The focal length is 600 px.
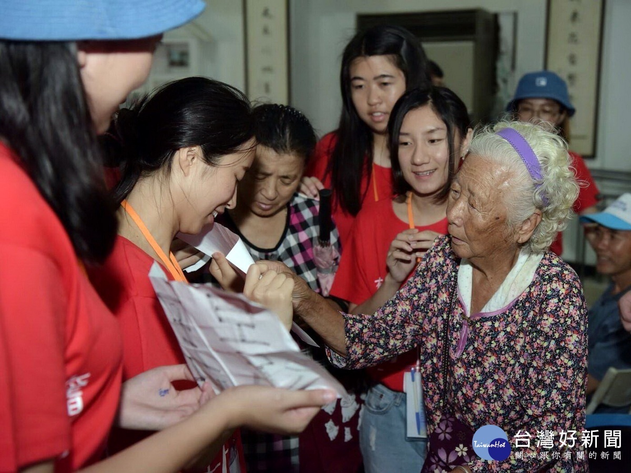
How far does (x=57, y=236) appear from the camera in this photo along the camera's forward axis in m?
0.72

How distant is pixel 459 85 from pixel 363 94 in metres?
2.82

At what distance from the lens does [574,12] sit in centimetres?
481

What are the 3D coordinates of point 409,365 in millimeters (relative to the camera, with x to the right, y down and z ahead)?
(312, 429, 2000)

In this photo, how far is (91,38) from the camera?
0.73 meters

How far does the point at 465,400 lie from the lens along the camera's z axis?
152 cm

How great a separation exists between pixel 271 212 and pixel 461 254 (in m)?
0.90

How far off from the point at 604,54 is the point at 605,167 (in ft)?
3.03

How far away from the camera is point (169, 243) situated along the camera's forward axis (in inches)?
54.5

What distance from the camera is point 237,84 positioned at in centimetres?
575

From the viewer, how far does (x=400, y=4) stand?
5359 mm

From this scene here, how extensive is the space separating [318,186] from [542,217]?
1.08m

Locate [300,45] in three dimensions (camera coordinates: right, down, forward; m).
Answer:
(-0.14, -1.78, 5.61)

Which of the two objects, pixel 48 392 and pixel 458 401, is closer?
pixel 48 392

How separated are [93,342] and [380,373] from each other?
1.40 meters

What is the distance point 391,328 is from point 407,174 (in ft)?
2.11

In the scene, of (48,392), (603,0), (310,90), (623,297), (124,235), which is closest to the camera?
(48,392)

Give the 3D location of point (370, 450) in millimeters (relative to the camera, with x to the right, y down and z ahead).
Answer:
(189, 727, 2049)

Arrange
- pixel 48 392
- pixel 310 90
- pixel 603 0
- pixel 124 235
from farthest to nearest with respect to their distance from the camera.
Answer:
pixel 310 90, pixel 603 0, pixel 124 235, pixel 48 392

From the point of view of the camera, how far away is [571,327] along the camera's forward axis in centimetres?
139

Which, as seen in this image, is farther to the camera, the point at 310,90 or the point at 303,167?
the point at 310,90

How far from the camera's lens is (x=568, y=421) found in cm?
140

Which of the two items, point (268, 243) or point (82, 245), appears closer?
point (82, 245)
